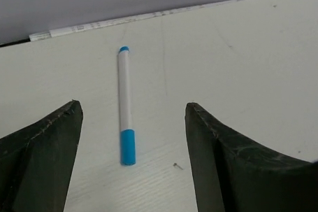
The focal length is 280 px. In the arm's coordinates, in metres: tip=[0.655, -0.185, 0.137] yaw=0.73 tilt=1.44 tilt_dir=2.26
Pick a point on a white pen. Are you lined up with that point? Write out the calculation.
White pen: at (126, 96)
Where the gripper would land if lowered vertically: (100, 161)
Gap right in the image ~ 0.020 m
Gap up in the image ~ 0.066 m
Image right, in the arm's axes = (cos(yaw), sin(yaw)) = (cos(0.73), sin(0.73)) = (0.745, 0.667)
Image up, in the arm's axes = (-sin(yaw), cos(yaw)) = (-0.667, 0.745)
Move = gap right * image right + gap up * image up = 0.020 * (0.745, 0.667) + 0.066 * (-0.667, 0.745) = (-0.029, 0.063) m
New position = tip + move = (0.655, -0.185) + (-0.029, 0.063) = (0.626, -0.122) m
Length of the move = sqrt((-0.029)**2 + 0.063**2) = 0.069 m
Lined up (within 0.02 m)? 0.069 >= 0.02, so no
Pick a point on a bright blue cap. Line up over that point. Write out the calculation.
Bright blue cap: at (127, 146)
Where the gripper would land if lowered vertically: (100, 161)
Gap right in the image ~ 0.023 m
Gap up in the image ~ 0.014 m
Image right, in the arm's axes = (cos(yaw), sin(yaw)) = (cos(0.73), sin(0.73)) = (0.745, 0.667)
Image up, in the arm's axes = (-sin(yaw), cos(yaw)) = (-0.667, 0.745)
Move = gap right * image right + gap up * image up = 0.023 * (0.745, 0.667) + 0.014 * (-0.667, 0.745) = (0.008, 0.026) m
New position = tip + move = (0.655, -0.185) + (0.008, 0.026) = (0.663, -0.159) m
Length of the move = sqrt(0.008**2 + 0.026**2) = 0.027 m
Lined up before moving (within 0.02 m)? 0.027 >= 0.02, so no
